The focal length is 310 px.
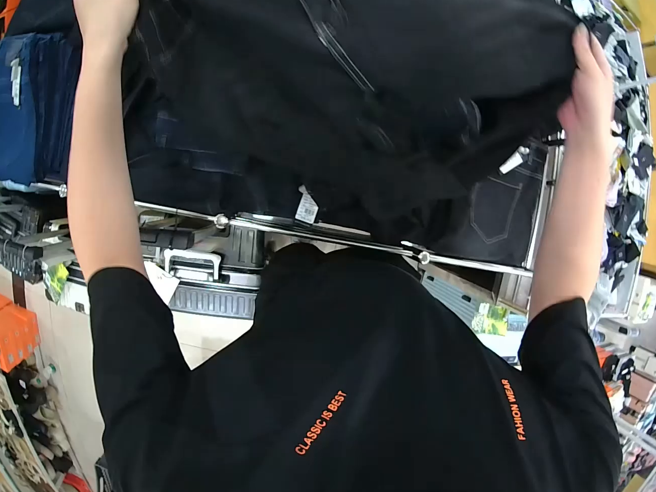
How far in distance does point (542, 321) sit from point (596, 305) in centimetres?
78.9

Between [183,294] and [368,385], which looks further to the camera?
[183,294]

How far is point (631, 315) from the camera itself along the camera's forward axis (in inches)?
47.84

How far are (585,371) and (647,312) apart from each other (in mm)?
2139

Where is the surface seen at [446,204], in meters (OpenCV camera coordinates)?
(0.252, -0.089, 0.632)

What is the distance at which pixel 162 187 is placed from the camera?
53.1cm

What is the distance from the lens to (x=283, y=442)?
0.594 feet

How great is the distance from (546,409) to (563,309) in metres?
0.137

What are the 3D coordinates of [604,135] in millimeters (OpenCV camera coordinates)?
(280, -117, 210)

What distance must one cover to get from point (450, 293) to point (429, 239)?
56.4 cm

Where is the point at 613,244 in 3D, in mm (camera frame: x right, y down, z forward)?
(955, -3, 720)

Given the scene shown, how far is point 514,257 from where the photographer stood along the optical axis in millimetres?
690

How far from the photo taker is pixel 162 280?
29.05 inches

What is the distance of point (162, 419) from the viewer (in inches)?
6.78

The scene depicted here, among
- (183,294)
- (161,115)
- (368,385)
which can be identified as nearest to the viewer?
(368,385)

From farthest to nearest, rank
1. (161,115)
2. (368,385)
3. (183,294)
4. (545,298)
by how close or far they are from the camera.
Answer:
(183,294), (161,115), (545,298), (368,385)

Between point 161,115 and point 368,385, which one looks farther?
point 161,115

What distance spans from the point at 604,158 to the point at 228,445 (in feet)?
1.414

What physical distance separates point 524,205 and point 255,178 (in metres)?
0.628

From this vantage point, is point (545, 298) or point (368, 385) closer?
point (368, 385)

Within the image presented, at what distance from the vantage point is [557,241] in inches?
11.83

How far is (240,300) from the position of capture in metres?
0.808

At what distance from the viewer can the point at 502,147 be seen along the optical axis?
1.183ft
